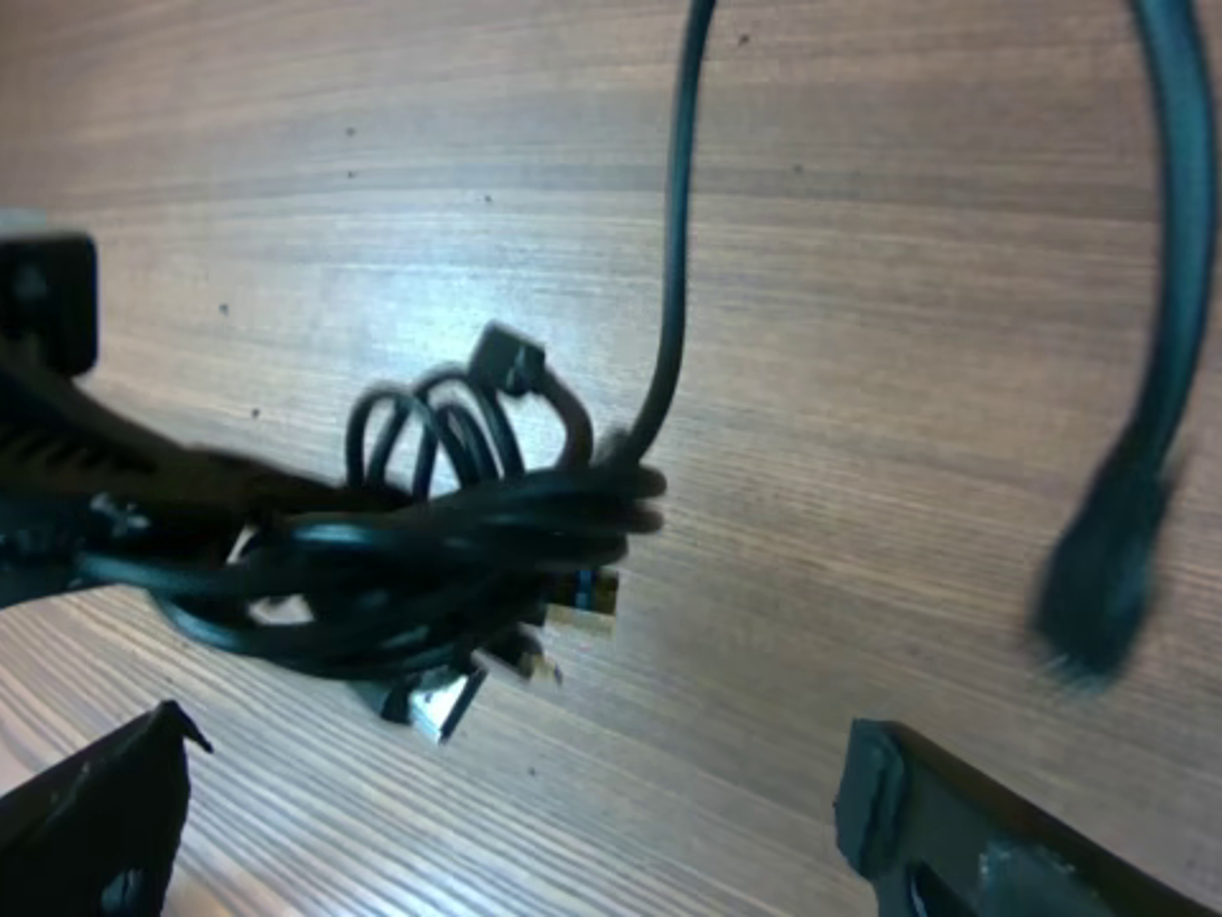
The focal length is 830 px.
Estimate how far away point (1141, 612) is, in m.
0.26
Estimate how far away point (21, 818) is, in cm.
6.7
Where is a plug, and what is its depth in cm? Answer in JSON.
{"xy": [1090, 612], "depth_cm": 27.0}
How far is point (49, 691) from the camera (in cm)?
52.1
